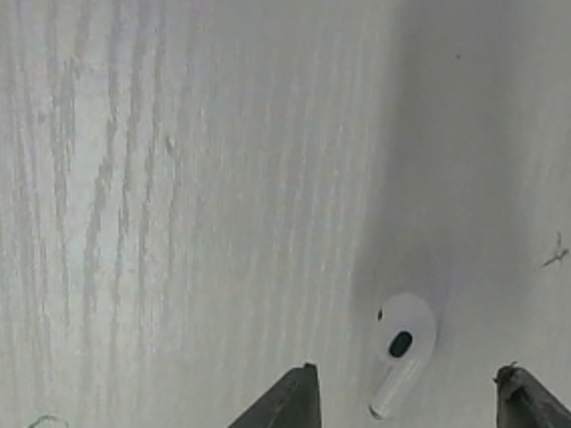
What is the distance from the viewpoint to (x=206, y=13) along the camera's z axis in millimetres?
156

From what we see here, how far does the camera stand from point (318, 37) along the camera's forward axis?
155 millimetres

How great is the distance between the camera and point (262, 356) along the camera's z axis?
178 mm

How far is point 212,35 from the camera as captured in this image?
0.516ft

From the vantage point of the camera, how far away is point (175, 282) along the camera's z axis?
174mm

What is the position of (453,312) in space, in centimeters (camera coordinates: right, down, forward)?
(3.7, 2.2, 17.0)

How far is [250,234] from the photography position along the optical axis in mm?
169

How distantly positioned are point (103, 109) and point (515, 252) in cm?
8.9

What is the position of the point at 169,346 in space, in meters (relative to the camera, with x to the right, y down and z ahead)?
(-0.025, 0.030, 0.179)

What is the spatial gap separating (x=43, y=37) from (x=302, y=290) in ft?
0.231

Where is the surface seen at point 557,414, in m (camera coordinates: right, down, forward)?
(0.040, 0.029, 0.109)

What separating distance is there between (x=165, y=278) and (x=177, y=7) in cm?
5.6

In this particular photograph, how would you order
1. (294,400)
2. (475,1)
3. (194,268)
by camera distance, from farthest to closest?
(194,268), (475,1), (294,400)

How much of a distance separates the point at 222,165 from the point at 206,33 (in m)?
0.026

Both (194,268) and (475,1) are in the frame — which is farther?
(194,268)

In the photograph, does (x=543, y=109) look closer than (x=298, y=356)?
Yes

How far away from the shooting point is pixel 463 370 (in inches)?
6.85

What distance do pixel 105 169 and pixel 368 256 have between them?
56 millimetres

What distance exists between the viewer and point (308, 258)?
6.67 inches

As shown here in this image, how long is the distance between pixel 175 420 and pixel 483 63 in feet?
0.347

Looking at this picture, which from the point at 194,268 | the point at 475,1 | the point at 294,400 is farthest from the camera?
the point at 194,268

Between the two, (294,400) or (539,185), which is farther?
(539,185)

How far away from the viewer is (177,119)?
0.163 meters
